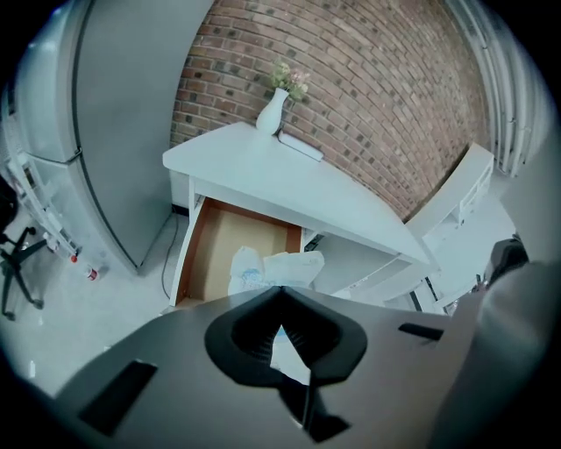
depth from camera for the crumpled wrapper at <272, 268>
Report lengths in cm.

12.3 centimeters

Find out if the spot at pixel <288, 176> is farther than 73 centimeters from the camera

nope

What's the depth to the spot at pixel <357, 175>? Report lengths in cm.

85.8 centimeters

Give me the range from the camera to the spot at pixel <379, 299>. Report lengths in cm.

121.4 centimeters

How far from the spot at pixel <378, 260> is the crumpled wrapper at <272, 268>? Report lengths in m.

0.751 meters

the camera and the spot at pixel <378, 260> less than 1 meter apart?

yep

